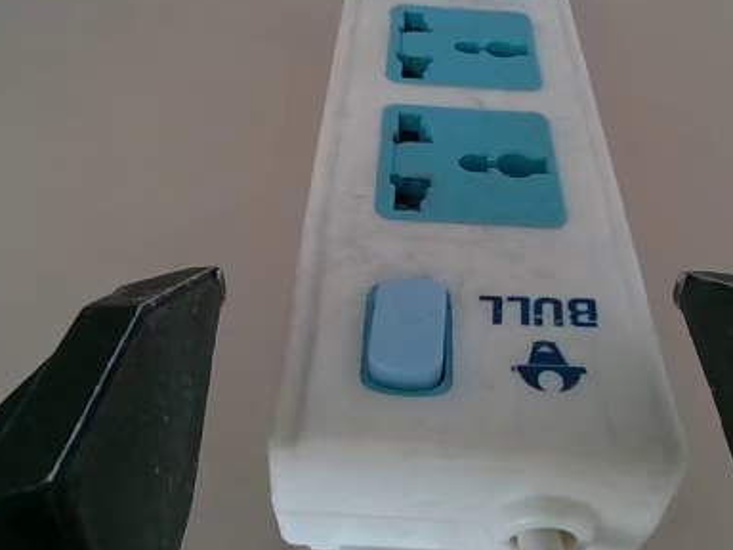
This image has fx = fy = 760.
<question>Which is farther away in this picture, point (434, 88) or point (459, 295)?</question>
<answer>point (434, 88)</answer>
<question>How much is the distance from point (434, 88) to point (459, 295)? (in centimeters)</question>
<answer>5.4 cm</answer>
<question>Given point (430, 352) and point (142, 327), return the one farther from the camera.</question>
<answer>point (430, 352)</answer>
